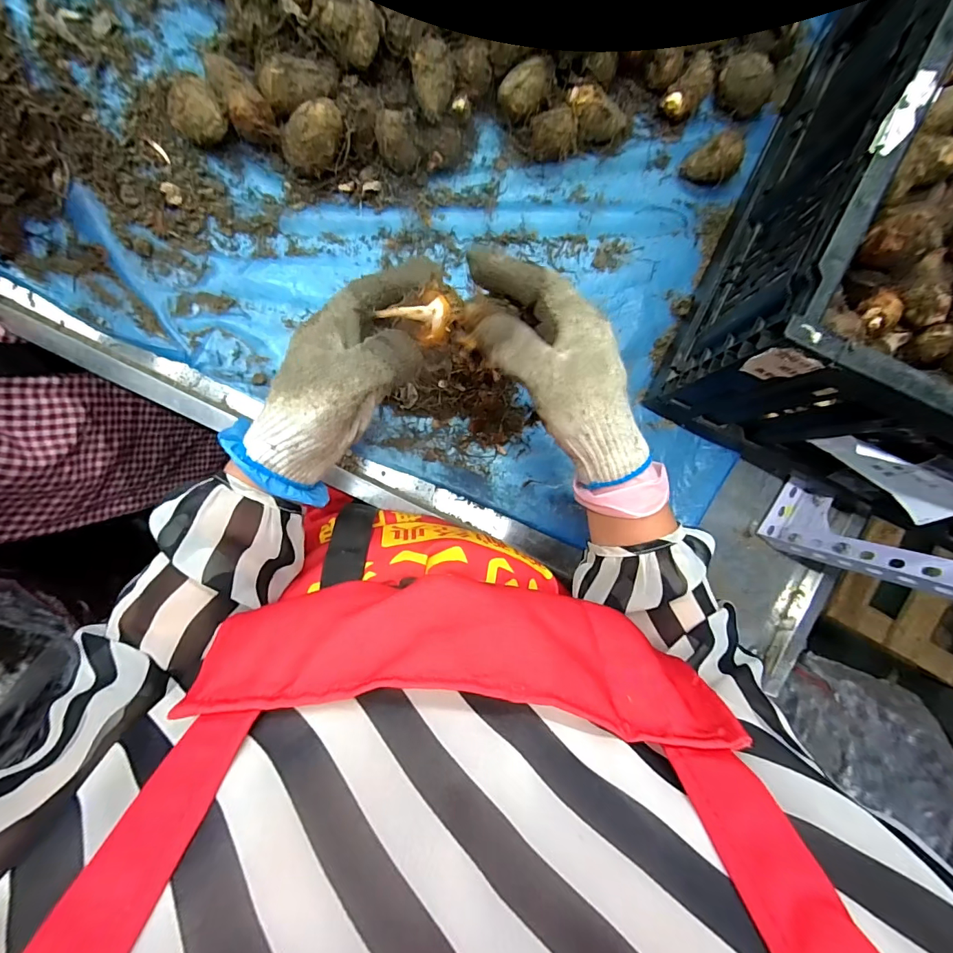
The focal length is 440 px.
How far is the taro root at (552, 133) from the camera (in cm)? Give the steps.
Edge pixels: (556, 106), (556, 161)
Physical span ≈ 5.4 cm
Span in the image = 161 - 106 = 55 px
Distance = focal length × physical span / span in the image = 440 × 5.4 / 55 = 43.2 cm
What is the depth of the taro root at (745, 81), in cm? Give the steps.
Edge pixels: (745, 51), (745, 119)
Physical span ≈ 7.0 cm
Span in the image = 119 - 51 = 68 px
Distance = focal length × physical span / span in the image = 440 × 7.0 / 68 = 45.3 cm
